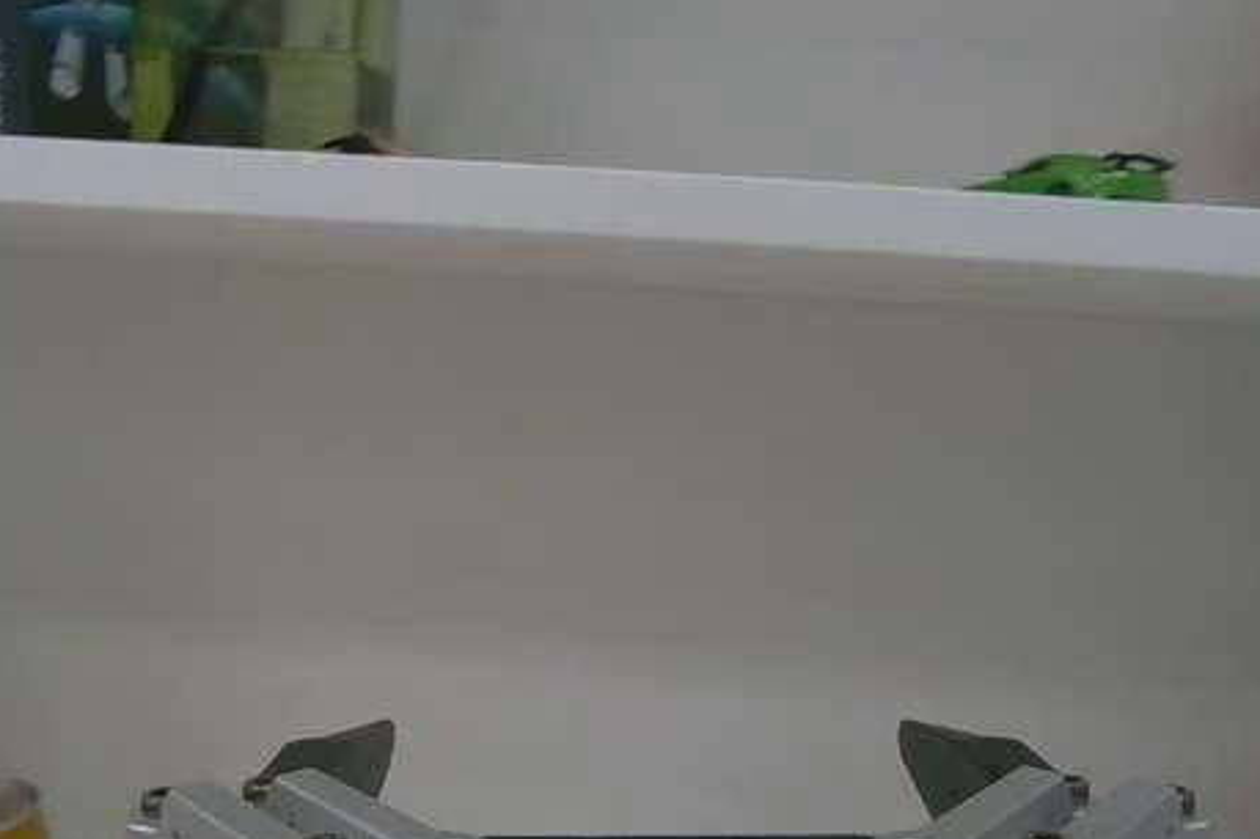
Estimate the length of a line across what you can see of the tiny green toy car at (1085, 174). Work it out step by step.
Real span ≈ 4.9 cm
Edges: (1012, 170), (1171, 179)
Apparent span = √((1171 - 1012)² + (179 - 170)²) = 159 px
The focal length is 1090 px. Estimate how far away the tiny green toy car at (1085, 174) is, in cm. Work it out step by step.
Distance = focal length × real span / apparent span = 1090 × 4.9 / 159 = 33.6 cm
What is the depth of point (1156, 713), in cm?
54.8
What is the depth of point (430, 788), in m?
0.571
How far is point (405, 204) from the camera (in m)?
0.295
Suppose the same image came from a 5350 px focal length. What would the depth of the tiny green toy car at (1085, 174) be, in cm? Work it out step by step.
Distance = focal length × real span / apparent span = 5350 × 4.9 / 159 = 164.9 cm
